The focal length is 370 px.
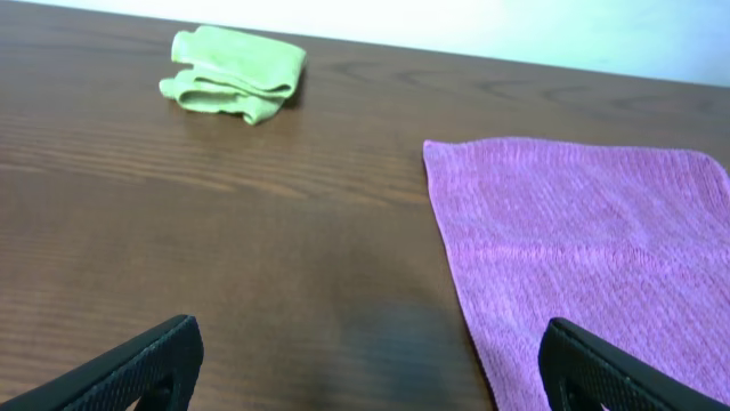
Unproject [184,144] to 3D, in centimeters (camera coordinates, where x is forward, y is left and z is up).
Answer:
(35.4, 17.7, 5.9)

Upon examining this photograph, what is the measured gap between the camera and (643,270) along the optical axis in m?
0.30

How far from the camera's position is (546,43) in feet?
1.91

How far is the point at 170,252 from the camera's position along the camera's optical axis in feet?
0.87

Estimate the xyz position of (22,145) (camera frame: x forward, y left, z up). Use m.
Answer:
(0.329, 0.311, 0.055)

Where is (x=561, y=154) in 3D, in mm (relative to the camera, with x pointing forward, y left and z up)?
(398, -209, 56)

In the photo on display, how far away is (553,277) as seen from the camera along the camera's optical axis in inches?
11.23

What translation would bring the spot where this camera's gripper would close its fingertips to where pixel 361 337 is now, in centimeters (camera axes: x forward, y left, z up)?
(14.1, 0.4, -5.0)

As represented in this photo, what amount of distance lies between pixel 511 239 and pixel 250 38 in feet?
1.20

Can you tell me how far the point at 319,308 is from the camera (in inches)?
9.75

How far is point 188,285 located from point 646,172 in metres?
0.45

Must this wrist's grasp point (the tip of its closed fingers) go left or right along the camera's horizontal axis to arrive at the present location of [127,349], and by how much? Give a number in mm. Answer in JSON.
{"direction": "left", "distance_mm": 46}

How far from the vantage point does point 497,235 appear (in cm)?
30.4

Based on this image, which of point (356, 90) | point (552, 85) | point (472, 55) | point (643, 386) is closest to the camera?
point (643, 386)

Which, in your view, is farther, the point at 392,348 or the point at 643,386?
the point at 392,348

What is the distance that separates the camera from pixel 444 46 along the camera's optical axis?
588mm

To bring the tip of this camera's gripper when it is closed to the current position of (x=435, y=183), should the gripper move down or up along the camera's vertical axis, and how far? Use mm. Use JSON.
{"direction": "up", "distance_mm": 55}

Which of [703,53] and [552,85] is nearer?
[552,85]

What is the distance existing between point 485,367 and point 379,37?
0.51 m

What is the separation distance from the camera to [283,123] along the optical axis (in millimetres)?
394

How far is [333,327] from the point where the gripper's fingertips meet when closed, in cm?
15.2

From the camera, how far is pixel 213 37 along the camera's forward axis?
41.1cm

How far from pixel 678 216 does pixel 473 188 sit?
0.660 feet

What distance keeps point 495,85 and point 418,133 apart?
0.18m

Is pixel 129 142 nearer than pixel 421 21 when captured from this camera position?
Yes

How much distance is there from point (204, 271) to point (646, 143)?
504mm

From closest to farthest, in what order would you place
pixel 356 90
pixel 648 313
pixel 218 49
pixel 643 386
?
pixel 643 386 < pixel 648 313 < pixel 218 49 < pixel 356 90
